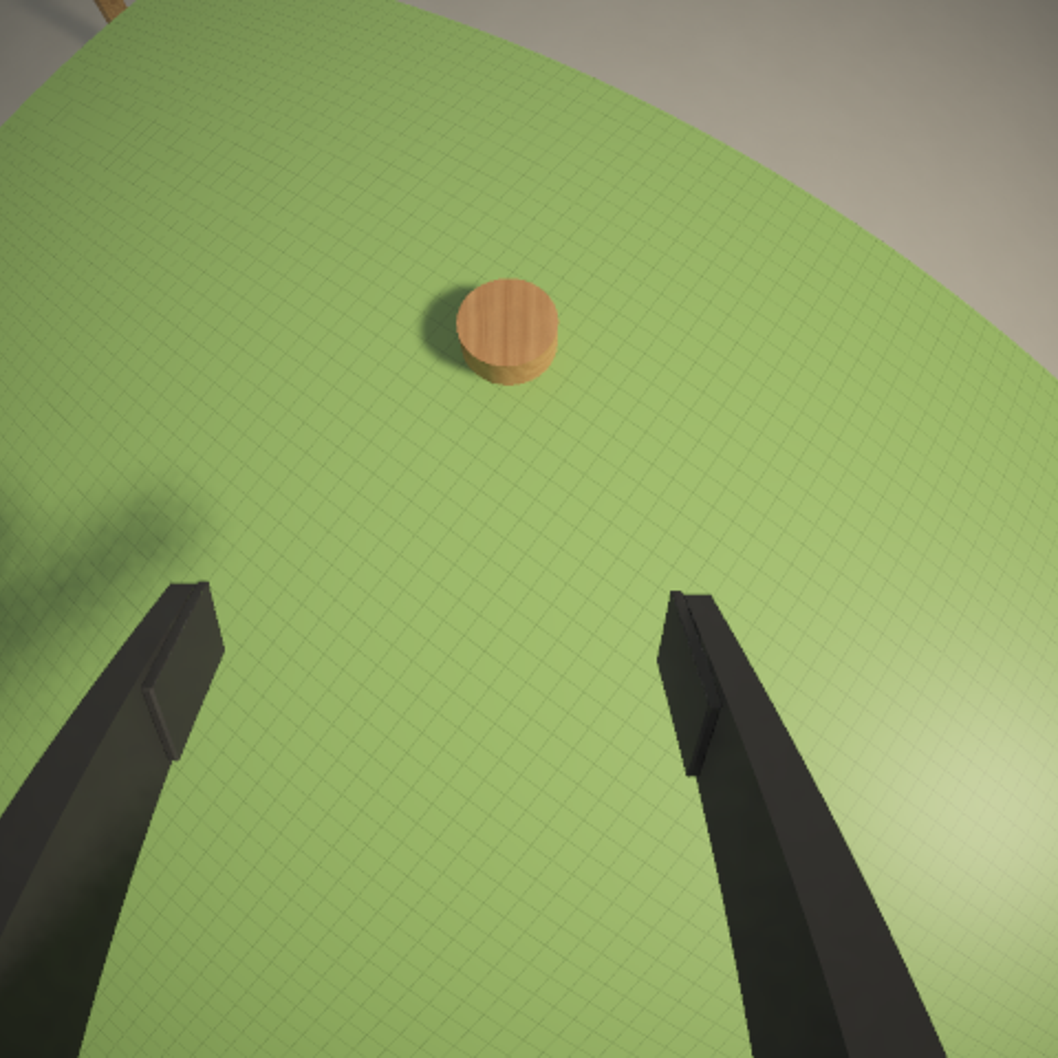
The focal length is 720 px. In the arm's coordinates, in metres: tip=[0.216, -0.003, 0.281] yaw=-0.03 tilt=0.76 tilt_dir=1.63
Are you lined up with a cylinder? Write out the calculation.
Cylinder: at (508, 331)
Going straight down, the gripper lands at: (495, 660)
Offset right in the picture ≈ 0.005 m
Offset up in the picture ≈ 0.144 m
Picture right, in the arm's axes = (cos(yaw), sin(yaw)) = (cos(-0.03), sin(-0.03)) = (1.000, -0.030)
Picture up, in the arm's axes = (-sin(yaw), cos(yaw)) = (0.030, 1.000)
Move = offset right · picture right + offset up · picture up = 0.005 · (1.000, -0.030) + 0.144 · (0.030, 1.000) = (0.009, 0.144) m
Target = tip + move = (0.216, -0.003) + (0.009, 0.144) = (0.225, 0.141) m
Length of the move = √(0.009² + 0.144²) = 0.144 m
Lined up (within 0.02 m)? 0.144 ≥ 0.02, so no
